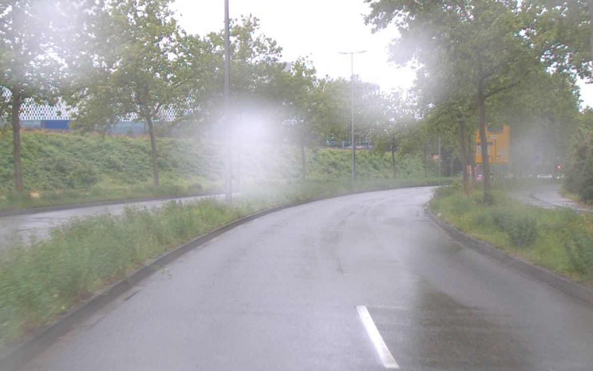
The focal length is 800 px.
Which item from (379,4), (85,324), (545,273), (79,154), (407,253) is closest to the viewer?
(85,324)

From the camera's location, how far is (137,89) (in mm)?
45628

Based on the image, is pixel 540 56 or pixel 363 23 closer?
pixel 540 56

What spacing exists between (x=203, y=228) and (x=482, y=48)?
1319 centimetres

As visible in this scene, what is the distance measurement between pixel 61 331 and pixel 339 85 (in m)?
70.9

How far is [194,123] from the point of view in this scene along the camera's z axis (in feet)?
205

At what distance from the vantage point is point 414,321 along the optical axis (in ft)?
28.1

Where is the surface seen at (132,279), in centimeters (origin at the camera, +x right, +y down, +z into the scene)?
(-216, 118, 1046)

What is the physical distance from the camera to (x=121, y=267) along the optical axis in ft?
34.6

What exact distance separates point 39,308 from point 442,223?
64.8 feet

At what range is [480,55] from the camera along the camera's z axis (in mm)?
29072

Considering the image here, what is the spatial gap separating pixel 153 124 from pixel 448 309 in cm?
3984

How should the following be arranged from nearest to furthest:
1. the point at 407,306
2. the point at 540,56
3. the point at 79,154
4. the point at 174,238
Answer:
the point at 407,306
the point at 174,238
the point at 540,56
the point at 79,154

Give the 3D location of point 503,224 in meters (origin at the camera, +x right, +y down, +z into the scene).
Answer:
(4.03, 0.72, 15.61)

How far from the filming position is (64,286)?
8.04 m

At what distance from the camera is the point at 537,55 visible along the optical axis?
26352 millimetres

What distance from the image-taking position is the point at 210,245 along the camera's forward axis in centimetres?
1681

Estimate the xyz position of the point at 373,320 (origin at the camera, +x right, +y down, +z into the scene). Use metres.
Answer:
(0.82, 1.38, 8.59)

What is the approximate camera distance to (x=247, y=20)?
62.1 m

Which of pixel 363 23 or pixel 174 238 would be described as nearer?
pixel 174 238

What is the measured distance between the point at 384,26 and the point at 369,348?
75.2 ft

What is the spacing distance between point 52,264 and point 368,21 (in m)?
22.0

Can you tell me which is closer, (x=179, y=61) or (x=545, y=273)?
(x=545, y=273)
